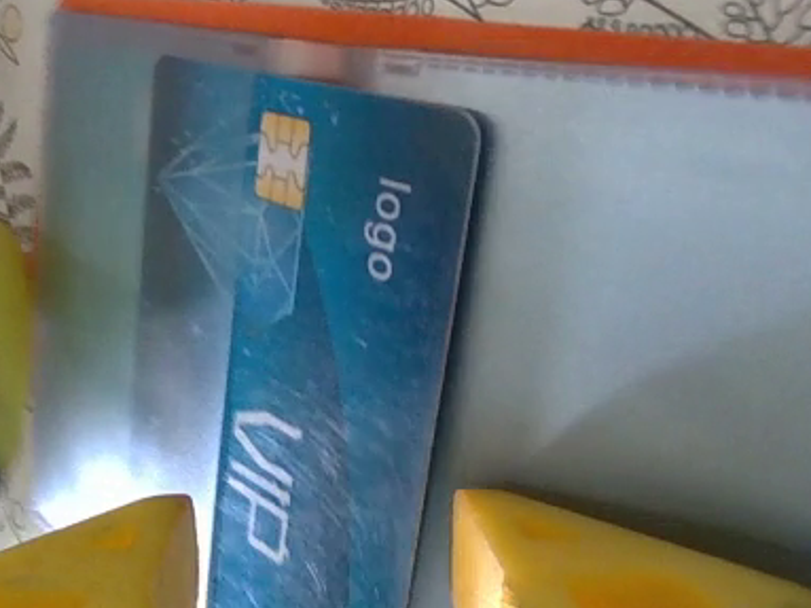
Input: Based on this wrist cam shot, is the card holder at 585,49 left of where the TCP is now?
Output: nope
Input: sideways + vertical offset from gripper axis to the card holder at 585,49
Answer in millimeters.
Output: To center the card holder at 585,49 on the tool axis, the gripper moves 28 mm right and 50 mm up.
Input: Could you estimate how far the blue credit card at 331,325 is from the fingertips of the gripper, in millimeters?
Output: The fingertips are 25 mm from the blue credit card at 331,325.
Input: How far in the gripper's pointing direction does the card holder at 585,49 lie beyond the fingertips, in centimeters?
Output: Still 1.9 cm.
